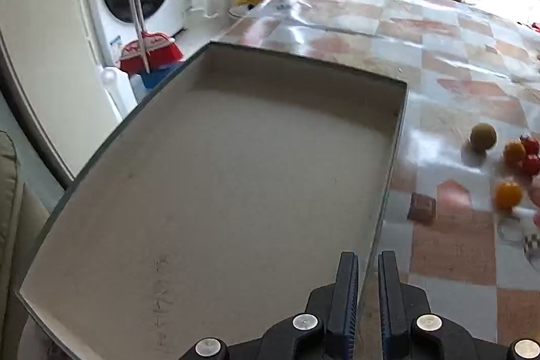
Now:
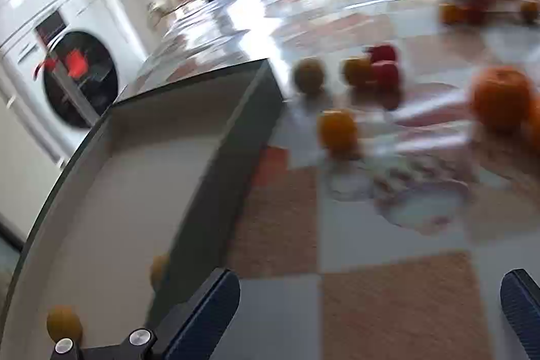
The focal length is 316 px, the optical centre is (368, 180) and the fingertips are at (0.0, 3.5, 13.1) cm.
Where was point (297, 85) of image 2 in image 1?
[470, 139]
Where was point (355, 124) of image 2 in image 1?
[520, 197]
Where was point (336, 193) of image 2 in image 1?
[504, 237]
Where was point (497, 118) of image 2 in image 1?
out of view
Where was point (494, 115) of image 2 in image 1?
out of view
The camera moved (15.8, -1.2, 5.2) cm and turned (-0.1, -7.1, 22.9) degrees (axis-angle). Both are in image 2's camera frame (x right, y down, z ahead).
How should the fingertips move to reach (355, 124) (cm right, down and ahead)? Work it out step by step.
In image 1: (520, 197)
Lens distortion: too large to triangulate
Estimated depth ≈ 17.3 cm
Right of the camera = (x - centre x) * depth / focal length = (355 - 368) * 17.3 / 316 = -0.7 cm
Down from the camera = (y - centre y) * depth / focal length = (124 - 180) * 17.3 / 316 = -3.1 cm
From the fingertips = (right, down, depth) - fingertips = (-0.7, -3.1, 17.3) - (0.0, 3.5, 13.1) = (-0.7, -6.6, 4.2) cm
Between the fingers? no
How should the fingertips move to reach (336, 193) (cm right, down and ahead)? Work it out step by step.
In image 1: (504, 237)
Lens distortion: too large to triangulate
Estimated depth ≈ 16.0 cm
Right of the camera = (x - centre x) * depth / focal length = (336 - 368) * 16.0 / 316 = -1.6 cm
Down from the camera = (y - centre y) * depth / focal length = (193 - 180) * 16.0 / 316 = 0.7 cm
From the fingertips = (right, down, depth) - fingertips = (-1.6, 0.7, 16.0) - (0.0, 3.5, 13.1) = (-1.6, -2.8, 2.9) cm
Between the fingers? no
